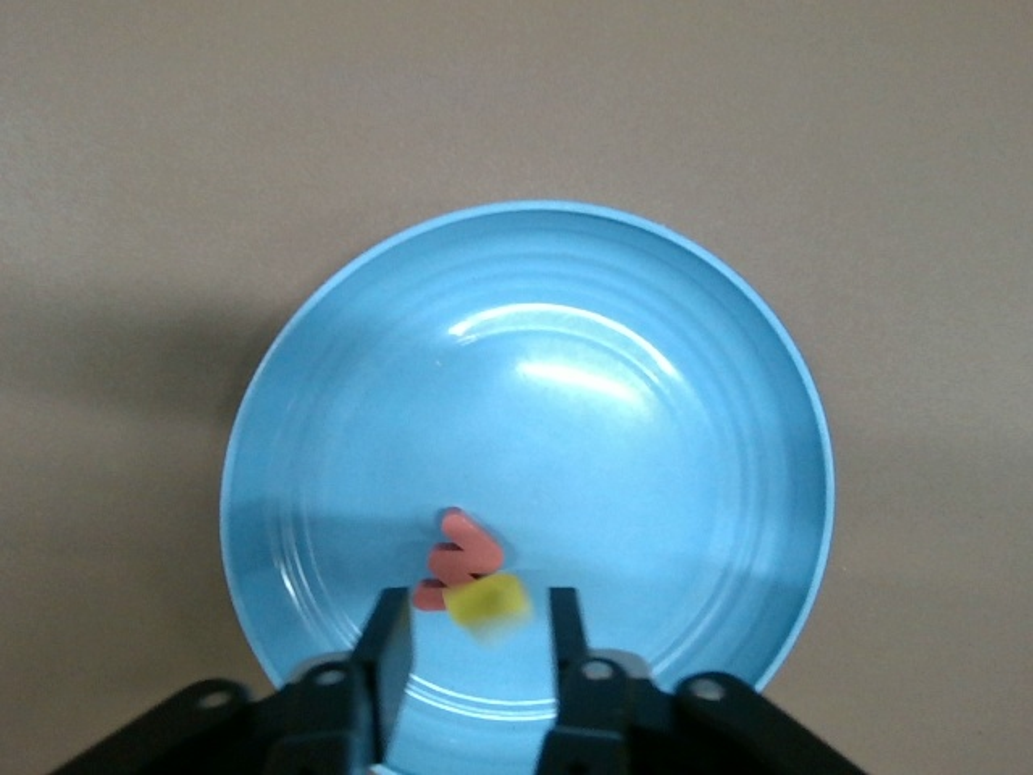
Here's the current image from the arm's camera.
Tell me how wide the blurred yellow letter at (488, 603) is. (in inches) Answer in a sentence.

Side to side, the width of the blurred yellow letter at (488, 603) is about 1 inch.

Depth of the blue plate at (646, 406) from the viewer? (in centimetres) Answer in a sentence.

From where the picture was taken, the blue plate at (646, 406) is about 22 centimetres away.

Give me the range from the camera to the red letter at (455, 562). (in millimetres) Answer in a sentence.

The red letter at (455, 562) lies at roughly 209 millimetres from the camera.

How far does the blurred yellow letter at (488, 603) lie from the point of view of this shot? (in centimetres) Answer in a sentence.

The camera is separated from the blurred yellow letter at (488, 603) by 21 centimetres.

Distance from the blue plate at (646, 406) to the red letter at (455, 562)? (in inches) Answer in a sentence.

The real-world distance between the red letter at (455, 562) and the blue plate at (646, 406) is approximately 3 inches.

